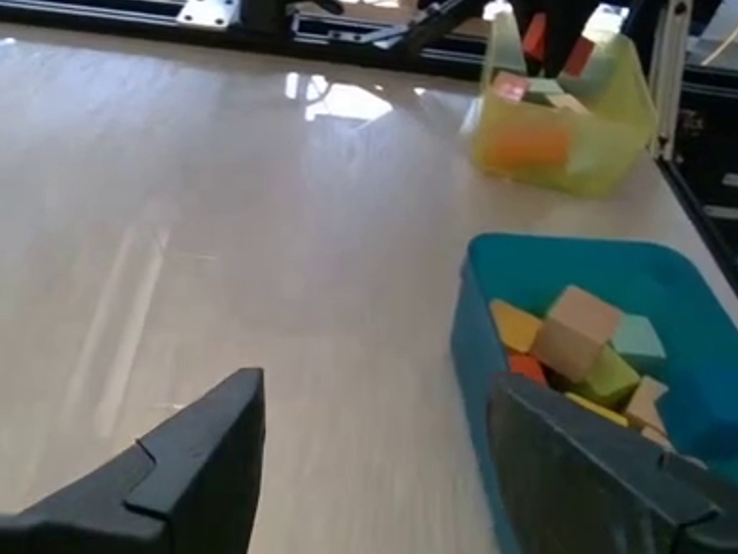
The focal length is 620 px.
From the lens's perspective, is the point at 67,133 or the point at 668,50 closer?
the point at 67,133

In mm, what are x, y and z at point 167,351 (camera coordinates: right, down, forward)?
(-112, 42, 330)

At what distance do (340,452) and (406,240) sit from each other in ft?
0.588

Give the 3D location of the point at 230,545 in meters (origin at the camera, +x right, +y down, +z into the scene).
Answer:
(-0.019, 0.036, 0.079)

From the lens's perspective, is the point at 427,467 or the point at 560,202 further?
the point at 560,202

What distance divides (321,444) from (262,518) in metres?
0.049

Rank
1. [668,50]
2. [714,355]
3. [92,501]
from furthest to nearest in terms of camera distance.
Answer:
[668,50] → [714,355] → [92,501]

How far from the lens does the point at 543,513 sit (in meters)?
0.084

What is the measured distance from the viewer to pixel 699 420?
0.293 metres

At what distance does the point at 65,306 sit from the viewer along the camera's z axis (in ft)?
1.115

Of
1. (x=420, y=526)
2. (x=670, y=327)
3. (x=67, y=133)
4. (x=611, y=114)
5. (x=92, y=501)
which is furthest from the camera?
(x=611, y=114)

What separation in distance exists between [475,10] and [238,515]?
0.604 meters

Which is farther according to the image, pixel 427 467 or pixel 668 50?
pixel 668 50

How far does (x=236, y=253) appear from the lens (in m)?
0.398

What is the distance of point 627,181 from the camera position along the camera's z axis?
54.6 cm

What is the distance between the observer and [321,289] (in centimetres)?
38.8

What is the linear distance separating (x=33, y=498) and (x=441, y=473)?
0.632 ft

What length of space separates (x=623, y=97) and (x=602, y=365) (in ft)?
1.010

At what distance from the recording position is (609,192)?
529 mm

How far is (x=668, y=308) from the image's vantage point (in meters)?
0.360

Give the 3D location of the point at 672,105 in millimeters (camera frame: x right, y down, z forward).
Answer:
(275, -157, 596)

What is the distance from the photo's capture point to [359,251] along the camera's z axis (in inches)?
16.58

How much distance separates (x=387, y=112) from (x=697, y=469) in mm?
525
